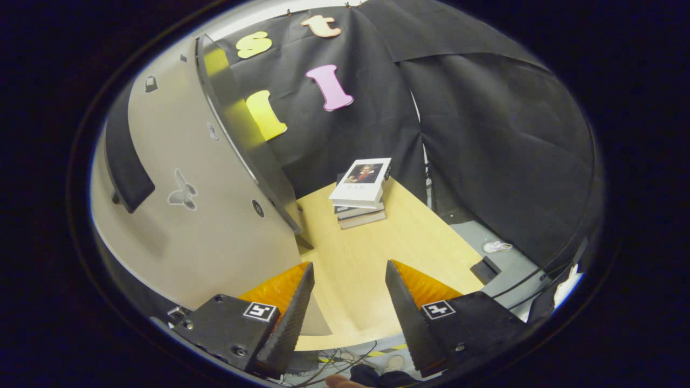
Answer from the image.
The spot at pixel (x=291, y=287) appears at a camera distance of 3.8 in.
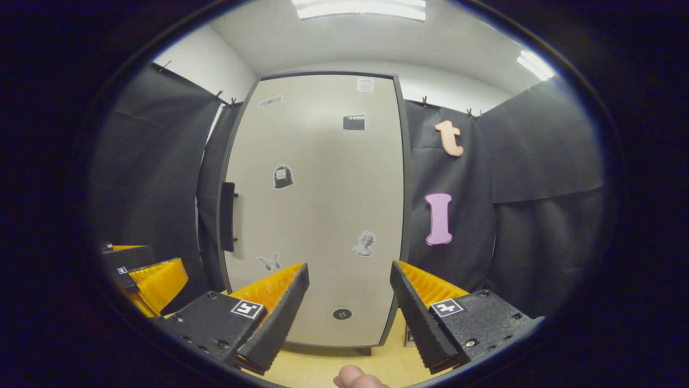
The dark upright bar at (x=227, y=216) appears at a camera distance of 10.0 in.
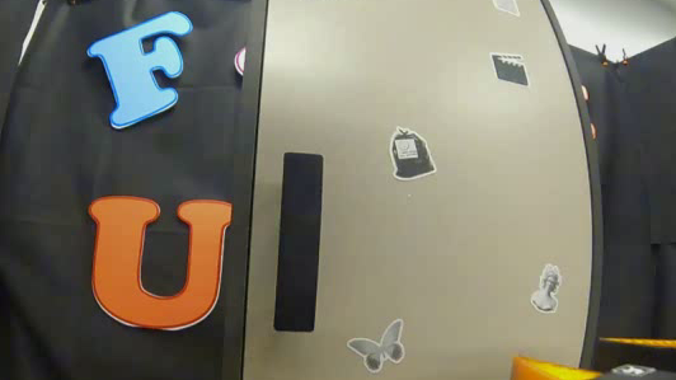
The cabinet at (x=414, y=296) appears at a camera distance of 11.5 in.
